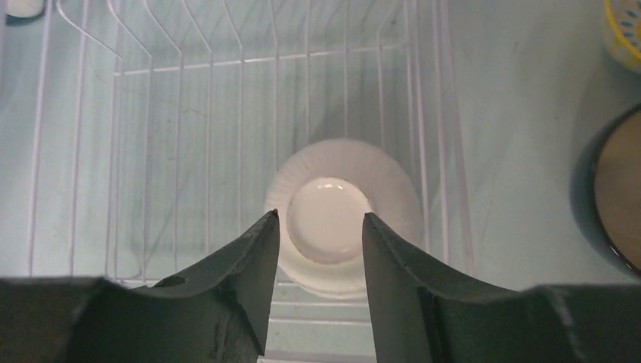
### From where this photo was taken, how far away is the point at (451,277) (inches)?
3.0 in

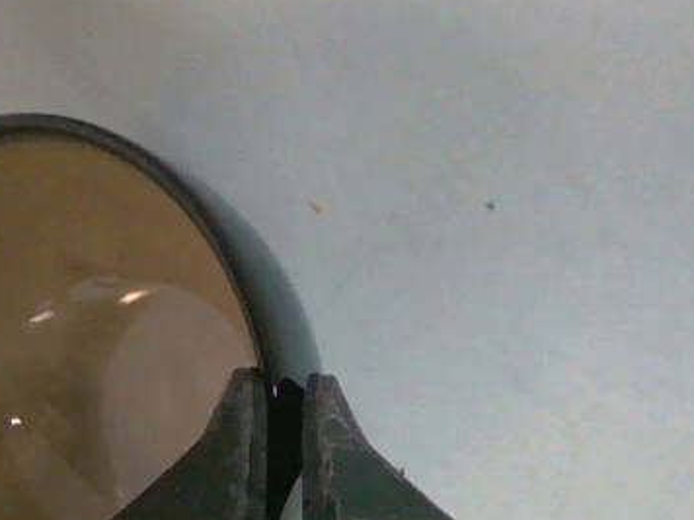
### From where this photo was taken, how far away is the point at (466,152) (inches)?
7.7 in

